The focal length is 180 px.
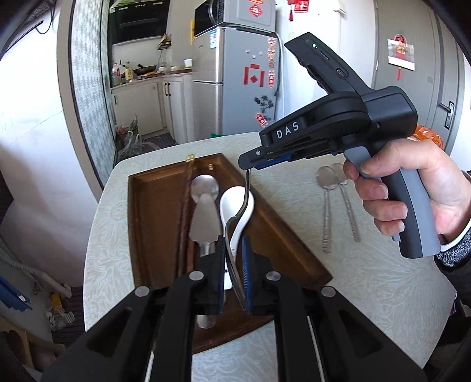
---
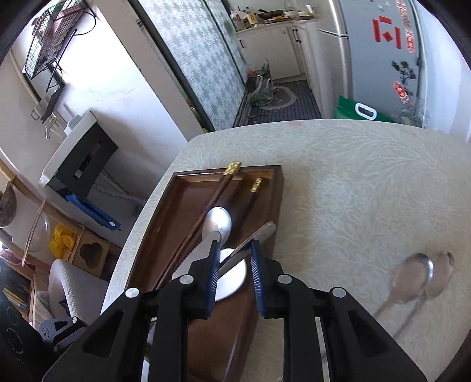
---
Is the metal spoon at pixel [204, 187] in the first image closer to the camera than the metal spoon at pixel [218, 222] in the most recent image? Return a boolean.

false

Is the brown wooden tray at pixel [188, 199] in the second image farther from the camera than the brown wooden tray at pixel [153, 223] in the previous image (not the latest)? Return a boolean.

true

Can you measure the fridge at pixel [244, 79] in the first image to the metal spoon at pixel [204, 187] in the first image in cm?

81.0 centimetres

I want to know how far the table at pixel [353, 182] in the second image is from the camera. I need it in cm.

19.3 centimetres

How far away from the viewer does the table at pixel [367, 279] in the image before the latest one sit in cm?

16.0 centimetres

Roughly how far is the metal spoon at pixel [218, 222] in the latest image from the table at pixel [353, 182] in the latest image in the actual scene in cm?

17.5 centimetres

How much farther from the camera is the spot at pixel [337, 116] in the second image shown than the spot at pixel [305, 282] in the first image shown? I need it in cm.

46.3 centimetres

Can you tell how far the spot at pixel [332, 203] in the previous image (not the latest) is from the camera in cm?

26.9 centimetres

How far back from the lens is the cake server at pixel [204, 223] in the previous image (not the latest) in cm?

21.2 centimetres

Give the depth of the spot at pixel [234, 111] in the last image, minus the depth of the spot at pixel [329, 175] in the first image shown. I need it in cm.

92.3 centimetres

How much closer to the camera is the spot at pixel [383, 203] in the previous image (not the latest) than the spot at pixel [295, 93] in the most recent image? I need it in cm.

131.9 centimetres

